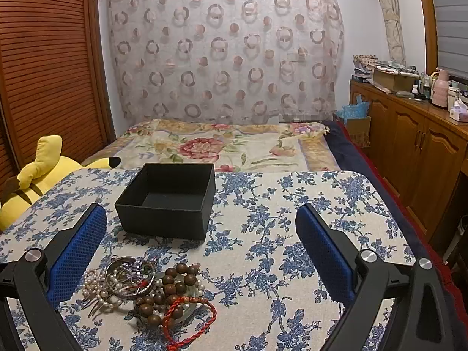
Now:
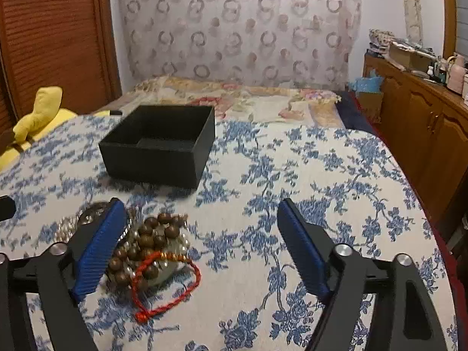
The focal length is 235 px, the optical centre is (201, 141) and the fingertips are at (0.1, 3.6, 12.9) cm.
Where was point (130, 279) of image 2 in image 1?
[161, 320]
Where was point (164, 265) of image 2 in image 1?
[186, 306]
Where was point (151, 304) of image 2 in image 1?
[178, 337]
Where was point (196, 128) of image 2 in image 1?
[197, 183]
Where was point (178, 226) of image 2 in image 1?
[194, 274]
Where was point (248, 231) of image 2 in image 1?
[251, 273]
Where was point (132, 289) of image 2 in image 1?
[163, 327]
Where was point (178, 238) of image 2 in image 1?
[195, 283]
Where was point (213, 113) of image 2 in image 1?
[212, 170]
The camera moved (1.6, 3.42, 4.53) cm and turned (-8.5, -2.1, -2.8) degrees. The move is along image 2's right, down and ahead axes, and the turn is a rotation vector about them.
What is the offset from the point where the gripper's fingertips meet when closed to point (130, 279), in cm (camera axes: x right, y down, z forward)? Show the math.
In image 1: (161, 320)
Lens distortion: noticeable, but triangulation still works here
With the camera's turn undone = (161, 320) rotated by (8.5, 2.1, 2.8) degrees = (166, 268)
Shift in x = 166 − 130 = 36 px
Pixels from centre = 166 − 201 = -35 px
Depth = (focal length × move right − pixels from centre × move ahead) ÷ shift = (235 × 1.6 − (-35) × 4.53) ÷ 36 = (376 − (-158.55)) ÷ 36 = 534.55 ÷ 36 = 14.8 cm
Right of the camera ≈ -5.3 cm
Down from the camera ≈ 10.4 cm
From the fingertips = (right, down, depth) − fingertips = (-5.3, 10.4, 14.8) − (0.1, 3.6, 12.9) = (-5.4, 6.8, 1.9) cm
If I closed now, would that point be between the fingertips? no
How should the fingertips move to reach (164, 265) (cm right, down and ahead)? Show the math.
In image 1: (186, 306)
Lens distortion: noticeable, but triangulation still works here
With the camera's turn undone = (186, 306) rotated by (8.5, 2.1, 2.8) degrees = (189, 258)
Shift in x = 189 − 164 = 25 px
Pixels from centre = 189 − 201 = -12 px
Depth = (focal length × move right − pixels from centre × move ahead) ÷ shift = (235 × 1.6 − (-12) × 4.53) ÷ 25 = (376 − (-54.36)) ÷ 25 = 430.36 ÷ 25 = 17.2 cm
Right of the camera ≈ -3.0 cm
Down from the camera ≈ 10.2 cm
From the fingertips = (right, down, depth) − fingertips = (-3.0, 10.2, 17.2) − (0.1, 3.6, 12.9) = (-3.1, 6.6, 4.3) cm
If I closed now, would that point be between the fingertips? no
